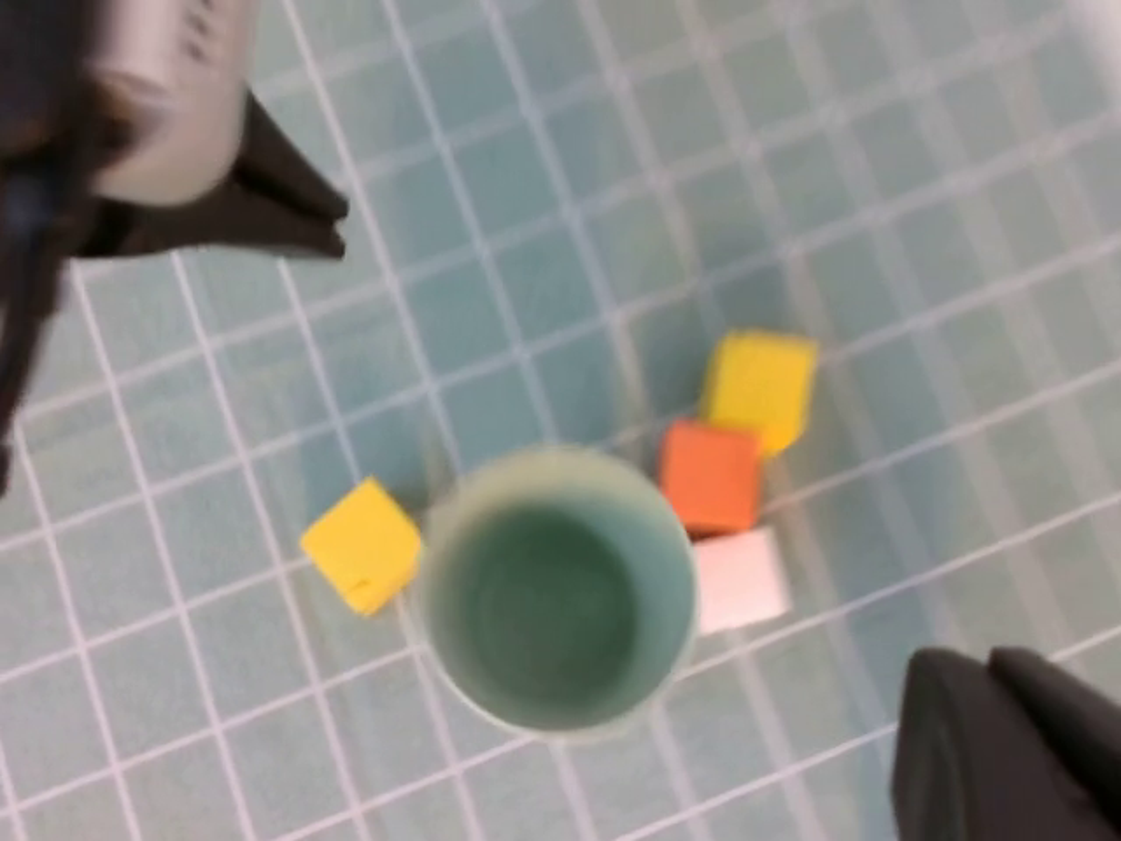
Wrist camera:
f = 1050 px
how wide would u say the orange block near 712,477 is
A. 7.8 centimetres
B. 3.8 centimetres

B

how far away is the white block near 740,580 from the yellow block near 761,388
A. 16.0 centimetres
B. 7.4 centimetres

B

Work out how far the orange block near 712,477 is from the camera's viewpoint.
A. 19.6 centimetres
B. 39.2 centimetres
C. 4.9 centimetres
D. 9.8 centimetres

B

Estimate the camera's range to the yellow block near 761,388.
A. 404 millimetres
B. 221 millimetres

A

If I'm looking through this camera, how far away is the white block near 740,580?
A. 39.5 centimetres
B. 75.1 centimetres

A

